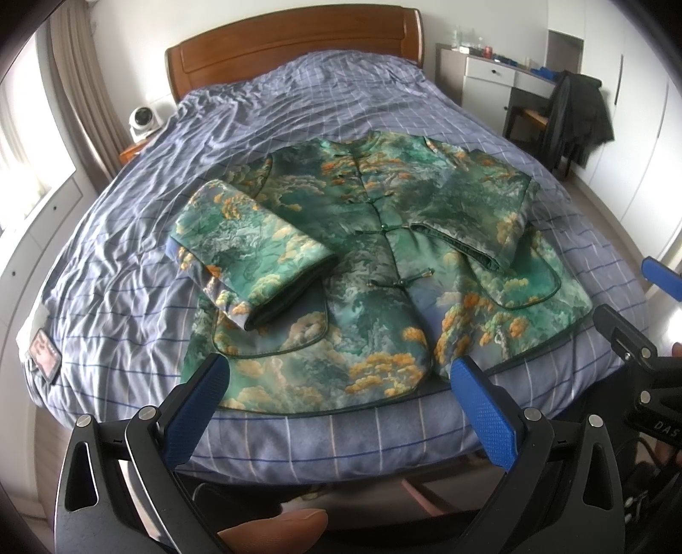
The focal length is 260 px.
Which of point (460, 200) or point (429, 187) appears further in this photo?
point (429, 187)

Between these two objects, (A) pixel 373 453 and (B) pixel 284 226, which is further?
(B) pixel 284 226

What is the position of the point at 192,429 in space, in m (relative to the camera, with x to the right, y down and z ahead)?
(-0.051, 0.052, 0.072)

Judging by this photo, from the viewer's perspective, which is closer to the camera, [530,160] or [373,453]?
[373,453]

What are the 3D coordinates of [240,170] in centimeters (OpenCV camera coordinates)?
(-22.0, -25.1, 52.6)

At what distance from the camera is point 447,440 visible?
238 millimetres

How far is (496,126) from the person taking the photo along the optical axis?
1.440 metres

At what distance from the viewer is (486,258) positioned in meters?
0.302

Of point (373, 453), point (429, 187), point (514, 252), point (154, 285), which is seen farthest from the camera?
point (429, 187)

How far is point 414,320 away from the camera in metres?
0.270

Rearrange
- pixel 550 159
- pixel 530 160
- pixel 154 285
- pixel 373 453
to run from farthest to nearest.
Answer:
pixel 550 159, pixel 530 160, pixel 154 285, pixel 373 453

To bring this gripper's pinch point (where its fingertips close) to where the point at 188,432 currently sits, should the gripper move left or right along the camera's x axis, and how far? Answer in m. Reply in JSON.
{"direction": "left", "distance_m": 0.051}

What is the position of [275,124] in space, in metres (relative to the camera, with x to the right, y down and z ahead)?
(-0.220, -0.546, 0.776)

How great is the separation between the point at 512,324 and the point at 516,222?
0.172 meters

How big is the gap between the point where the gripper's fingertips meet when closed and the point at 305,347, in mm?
148

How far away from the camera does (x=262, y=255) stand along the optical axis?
33.2 centimetres

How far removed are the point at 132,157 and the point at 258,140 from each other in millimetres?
1522

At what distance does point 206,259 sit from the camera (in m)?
0.327

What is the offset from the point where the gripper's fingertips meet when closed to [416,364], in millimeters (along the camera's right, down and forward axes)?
(76, 46, 113)

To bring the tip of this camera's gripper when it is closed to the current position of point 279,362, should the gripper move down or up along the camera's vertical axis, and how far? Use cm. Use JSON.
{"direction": "down", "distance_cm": 4.9}

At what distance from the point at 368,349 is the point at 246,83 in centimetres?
177.7

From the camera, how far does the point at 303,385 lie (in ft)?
0.824

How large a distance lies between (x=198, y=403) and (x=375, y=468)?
0.810 feet

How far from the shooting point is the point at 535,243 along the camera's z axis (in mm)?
332

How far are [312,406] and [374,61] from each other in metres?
1.701

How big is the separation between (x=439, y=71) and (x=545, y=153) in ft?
3.269

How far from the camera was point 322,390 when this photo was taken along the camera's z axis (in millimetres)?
249
